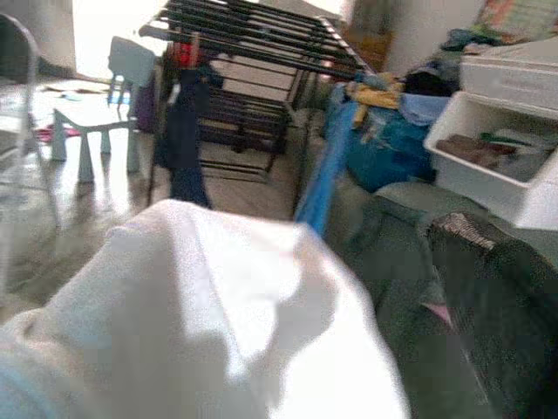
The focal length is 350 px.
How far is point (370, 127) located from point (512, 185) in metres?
0.447

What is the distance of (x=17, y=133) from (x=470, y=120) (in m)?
1.295

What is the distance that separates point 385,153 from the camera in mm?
1084

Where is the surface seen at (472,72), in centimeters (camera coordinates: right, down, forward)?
(53.5, -37.1, 96.9)

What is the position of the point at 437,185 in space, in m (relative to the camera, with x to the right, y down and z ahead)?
(0.483, -0.064, 1.076)

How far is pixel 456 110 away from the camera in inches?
40.23

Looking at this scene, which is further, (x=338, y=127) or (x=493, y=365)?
(x=338, y=127)

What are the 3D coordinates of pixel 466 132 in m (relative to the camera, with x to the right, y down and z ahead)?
(0.561, -0.223, 1.056)

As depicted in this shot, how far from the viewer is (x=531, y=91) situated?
2.892 ft

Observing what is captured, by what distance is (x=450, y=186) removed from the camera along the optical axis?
3.400ft

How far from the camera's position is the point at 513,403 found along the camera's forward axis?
0.064m

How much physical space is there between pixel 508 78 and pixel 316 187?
1.915ft

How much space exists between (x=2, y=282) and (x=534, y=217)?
1.419 metres

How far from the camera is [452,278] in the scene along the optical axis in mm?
84

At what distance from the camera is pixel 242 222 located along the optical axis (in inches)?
7.30

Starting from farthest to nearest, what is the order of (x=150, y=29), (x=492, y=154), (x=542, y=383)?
1. (x=492, y=154)
2. (x=150, y=29)
3. (x=542, y=383)

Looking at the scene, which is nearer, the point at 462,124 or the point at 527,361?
the point at 527,361

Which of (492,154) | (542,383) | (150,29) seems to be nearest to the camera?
(542,383)

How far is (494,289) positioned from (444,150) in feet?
3.450

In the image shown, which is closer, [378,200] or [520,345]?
[520,345]

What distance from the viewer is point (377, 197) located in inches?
40.32

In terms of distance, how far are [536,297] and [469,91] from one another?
44.06 inches

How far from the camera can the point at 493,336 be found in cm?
7.0
